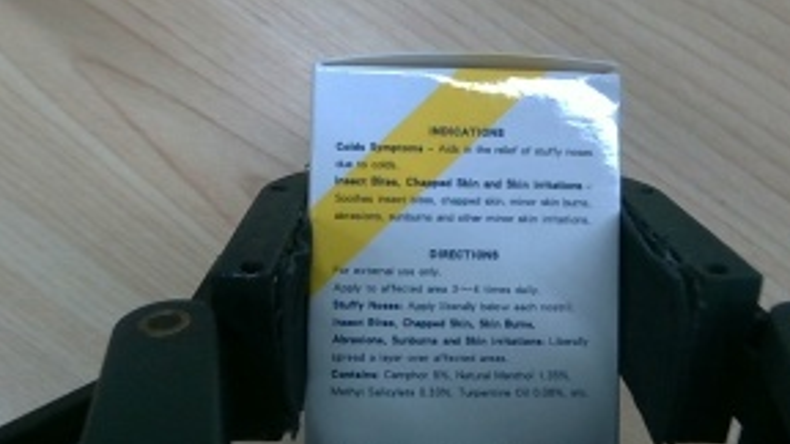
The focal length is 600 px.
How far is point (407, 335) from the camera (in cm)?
8.4
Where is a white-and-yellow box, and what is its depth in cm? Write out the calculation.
Position in the image: (464, 174)
Edge pixels: (315, 272), (616, 275)
Size in the image = √((616 − 315)² + (275 − 272)²) = 301 px
Physical size ≈ 4.3 cm
Depth = focal length × physical size / size in the image = 600 × 4.3 / 301 = 8.6 cm
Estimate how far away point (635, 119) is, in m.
0.151
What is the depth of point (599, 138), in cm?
8.7
